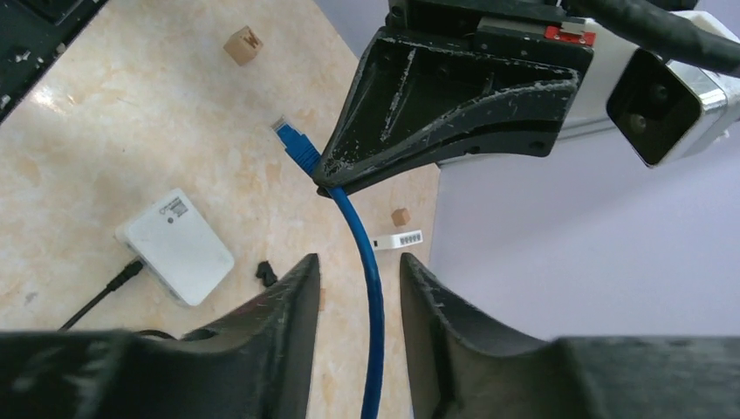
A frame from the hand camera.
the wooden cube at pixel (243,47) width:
40 millimetres
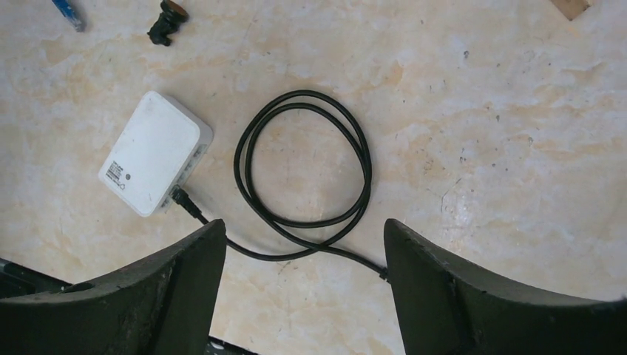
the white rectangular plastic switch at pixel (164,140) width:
72 millimetres
